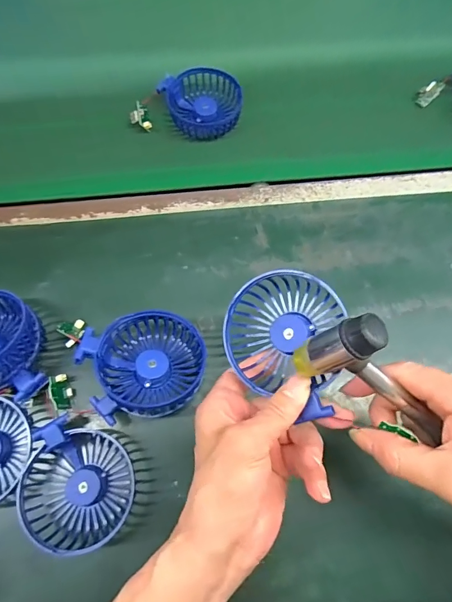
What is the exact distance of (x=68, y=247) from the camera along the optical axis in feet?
1.337

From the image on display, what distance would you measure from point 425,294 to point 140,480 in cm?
32.8

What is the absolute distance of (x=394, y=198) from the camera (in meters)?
0.432

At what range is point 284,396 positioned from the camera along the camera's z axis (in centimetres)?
25.2

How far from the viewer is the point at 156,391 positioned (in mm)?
329

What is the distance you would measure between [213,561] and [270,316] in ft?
0.535

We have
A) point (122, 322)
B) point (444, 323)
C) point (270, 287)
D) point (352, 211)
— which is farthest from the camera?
point (352, 211)

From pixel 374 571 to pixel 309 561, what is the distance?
55 mm

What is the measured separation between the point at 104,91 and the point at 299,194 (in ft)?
1.912

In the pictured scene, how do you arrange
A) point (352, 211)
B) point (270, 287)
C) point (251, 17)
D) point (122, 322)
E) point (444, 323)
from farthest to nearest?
1. point (251, 17)
2. point (352, 211)
3. point (444, 323)
4. point (122, 322)
5. point (270, 287)

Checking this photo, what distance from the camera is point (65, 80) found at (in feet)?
2.538

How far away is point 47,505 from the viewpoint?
0.329 m

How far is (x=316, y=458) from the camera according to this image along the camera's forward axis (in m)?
0.232

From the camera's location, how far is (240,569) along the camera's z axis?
0.742 feet

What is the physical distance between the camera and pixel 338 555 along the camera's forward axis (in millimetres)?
320

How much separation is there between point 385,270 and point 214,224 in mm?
187

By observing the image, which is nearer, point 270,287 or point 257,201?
point 270,287

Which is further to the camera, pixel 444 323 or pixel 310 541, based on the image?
pixel 444 323

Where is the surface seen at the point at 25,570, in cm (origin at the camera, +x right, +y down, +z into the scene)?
(-16.6, 22.3, 32.0)

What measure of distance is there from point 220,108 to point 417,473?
0.435 meters

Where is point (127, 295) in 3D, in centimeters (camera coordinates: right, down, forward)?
(-10.0, -0.5, 39.4)

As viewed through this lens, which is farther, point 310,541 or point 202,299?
point 202,299

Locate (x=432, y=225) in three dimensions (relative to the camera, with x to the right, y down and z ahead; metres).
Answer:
(0.223, -0.082, 0.419)
